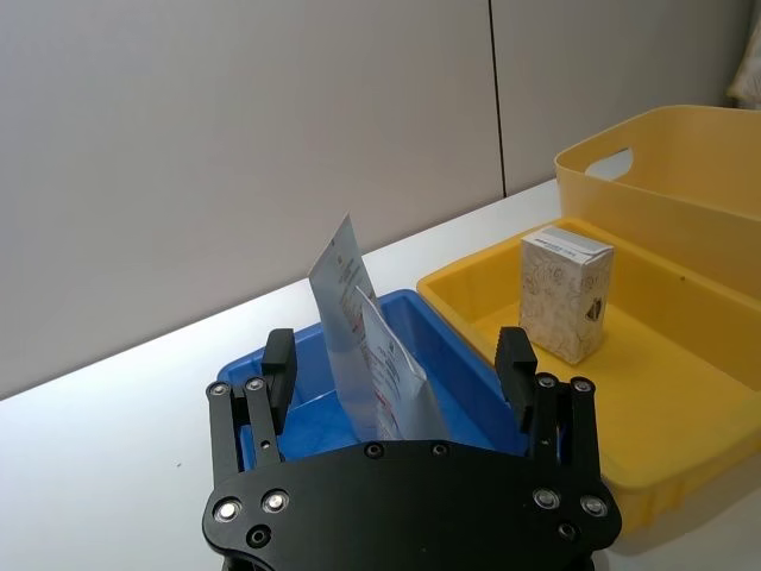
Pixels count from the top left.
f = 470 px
- How long is the small cream carton, measured along its longest visible side?
- Probably 10.3 centimetres.
- Can you estimate how wide the small cream carton actually is?
- I'd say 6.8 centimetres.
- Report the depth value at the small cream carton.
- I'd estimate 35.5 centimetres.
